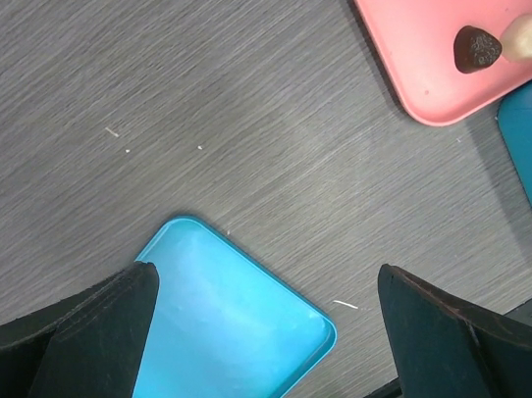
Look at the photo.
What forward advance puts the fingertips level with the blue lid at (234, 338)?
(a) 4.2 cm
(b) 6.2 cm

b

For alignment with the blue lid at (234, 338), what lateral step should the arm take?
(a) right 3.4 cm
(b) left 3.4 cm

b

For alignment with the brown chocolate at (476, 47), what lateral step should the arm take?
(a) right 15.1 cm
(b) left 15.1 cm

a

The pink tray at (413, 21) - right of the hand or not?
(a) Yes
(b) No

a

